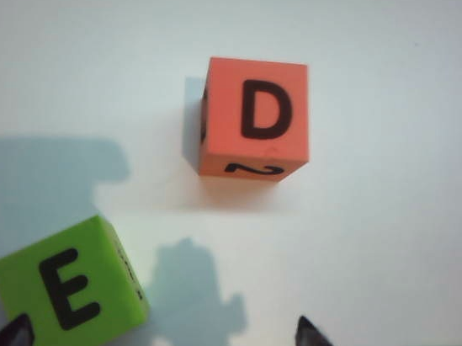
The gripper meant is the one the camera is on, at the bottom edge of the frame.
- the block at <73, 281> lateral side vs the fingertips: left
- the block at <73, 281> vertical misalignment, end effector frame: down: 37 mm
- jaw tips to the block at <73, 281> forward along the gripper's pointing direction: 55 mm
